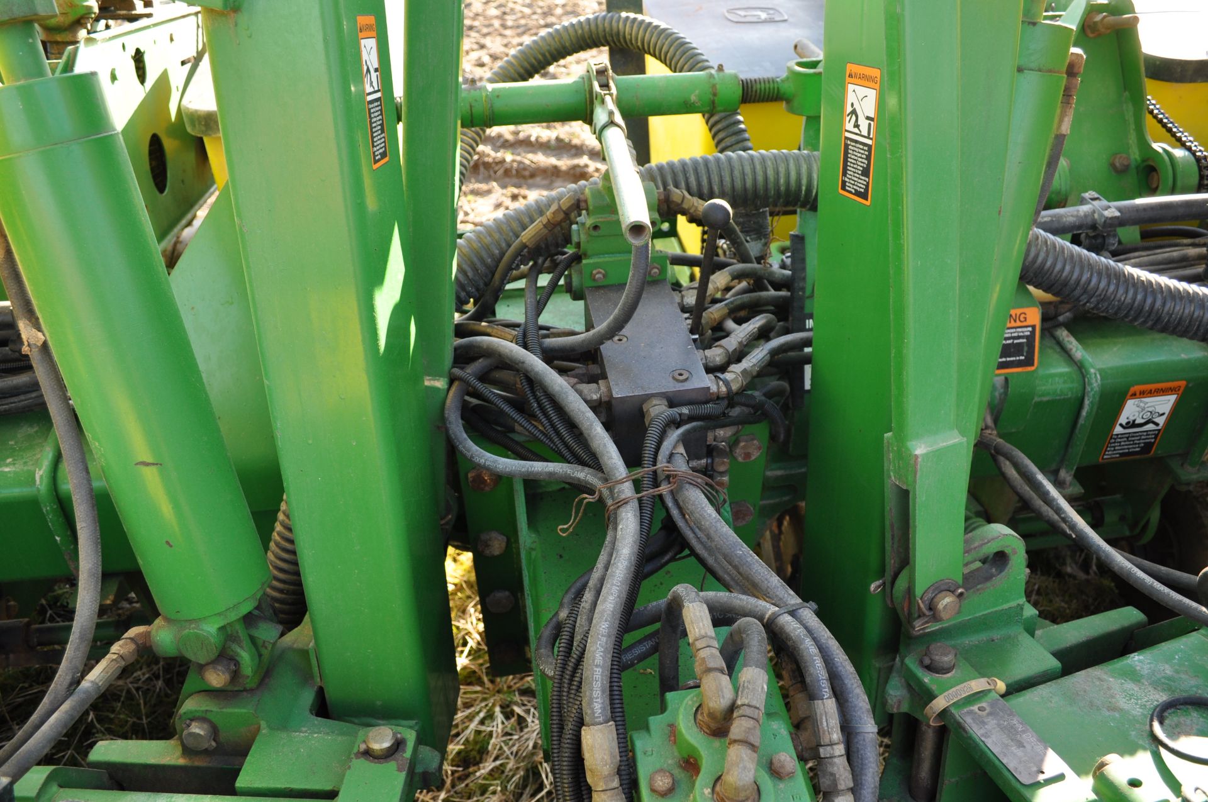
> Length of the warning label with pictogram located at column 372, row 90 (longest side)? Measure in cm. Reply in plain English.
The longest side of the warning label with pictogram located at column 372, row 90 is approximately 13.7 centimetres.
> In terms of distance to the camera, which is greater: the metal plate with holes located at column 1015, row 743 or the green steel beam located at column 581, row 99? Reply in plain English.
Between the metal plate with holes located at column 1015, row 743 and the green steel beam located at column 581, row 99, the greater distance from the camera belongs to the green steel beam.
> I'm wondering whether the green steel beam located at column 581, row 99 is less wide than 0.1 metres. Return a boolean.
True
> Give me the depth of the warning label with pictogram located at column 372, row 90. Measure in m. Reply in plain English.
The warning label with pictogram located at column 372, row 90 lies at roughly 1.362 metres from the camera.
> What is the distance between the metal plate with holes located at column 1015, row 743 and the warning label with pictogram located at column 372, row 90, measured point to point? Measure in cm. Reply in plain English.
Going straight from the metal plate with holes located at column 1015, row 743 to the warning label with pictogram located at column 372, row 90 covers 84.6 centimetres.
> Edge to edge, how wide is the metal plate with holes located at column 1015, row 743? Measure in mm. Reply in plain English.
The breadth of the metal plate with holes located at column 1015, row 743 is about 41 millimetres.
